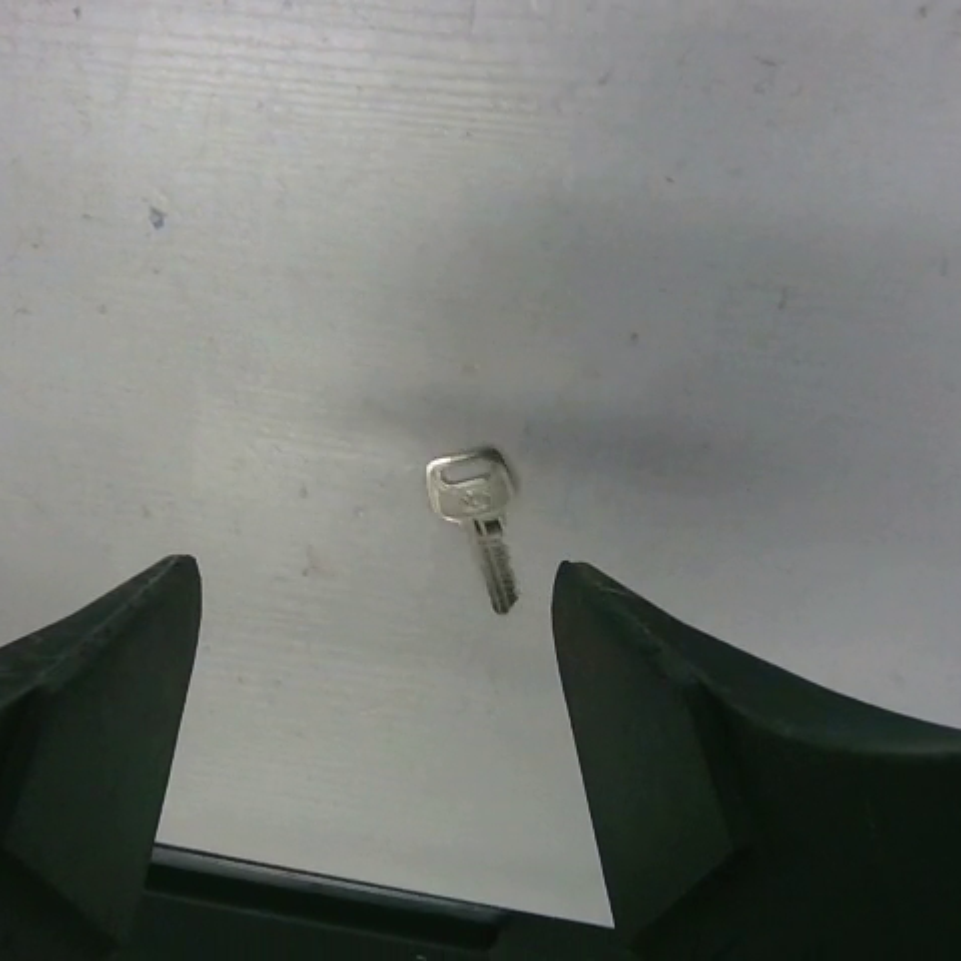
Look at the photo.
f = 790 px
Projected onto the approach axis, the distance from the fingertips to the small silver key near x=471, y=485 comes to 64 mm.
